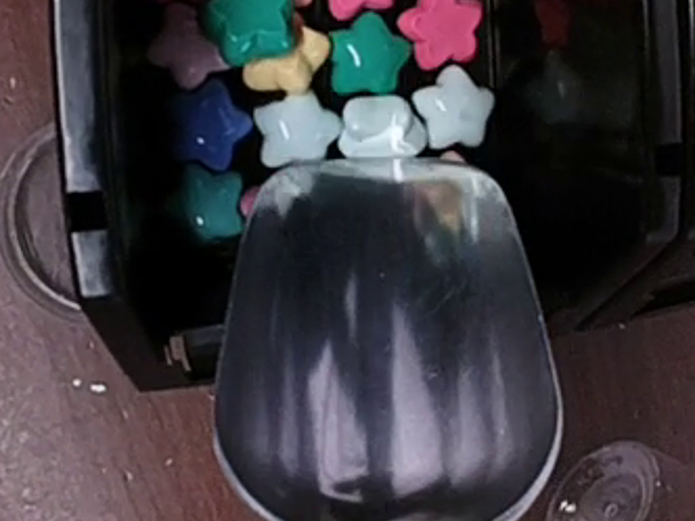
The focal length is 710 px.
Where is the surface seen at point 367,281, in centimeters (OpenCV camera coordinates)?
(0.4, 0.4, 12.7)

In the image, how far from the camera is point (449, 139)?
0.620 feet

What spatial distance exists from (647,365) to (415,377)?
0.200 m

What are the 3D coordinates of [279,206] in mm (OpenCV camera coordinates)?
(-14, -11, 141)

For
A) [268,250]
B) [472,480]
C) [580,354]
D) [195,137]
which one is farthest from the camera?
[580,354]

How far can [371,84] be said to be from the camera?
178 mm

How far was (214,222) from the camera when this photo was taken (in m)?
0.178

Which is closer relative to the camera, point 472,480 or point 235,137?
point 472,480

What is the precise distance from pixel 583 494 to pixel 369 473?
20.8 cm

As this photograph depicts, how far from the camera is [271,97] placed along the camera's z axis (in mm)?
175

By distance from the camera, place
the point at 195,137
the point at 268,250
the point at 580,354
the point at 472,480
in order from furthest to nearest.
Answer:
the point at 580,354 → the point at 195,137 → the point at 268,250 → the point at 472,480

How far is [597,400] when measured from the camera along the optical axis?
0.273 meters

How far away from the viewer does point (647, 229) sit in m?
0.140

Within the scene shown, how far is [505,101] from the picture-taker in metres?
0.191

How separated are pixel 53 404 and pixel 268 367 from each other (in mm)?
135

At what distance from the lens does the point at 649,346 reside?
277 millimetres

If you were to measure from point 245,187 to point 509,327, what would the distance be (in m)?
0.085

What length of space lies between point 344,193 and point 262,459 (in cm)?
5.8

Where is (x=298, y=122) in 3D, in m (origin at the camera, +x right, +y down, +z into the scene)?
(-0.013, -0.035, 0.177)

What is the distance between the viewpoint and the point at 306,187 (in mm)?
144

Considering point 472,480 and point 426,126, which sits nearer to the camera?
point 472,480

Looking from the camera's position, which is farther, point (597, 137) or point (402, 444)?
point (597, 137)

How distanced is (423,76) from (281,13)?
4.3cm
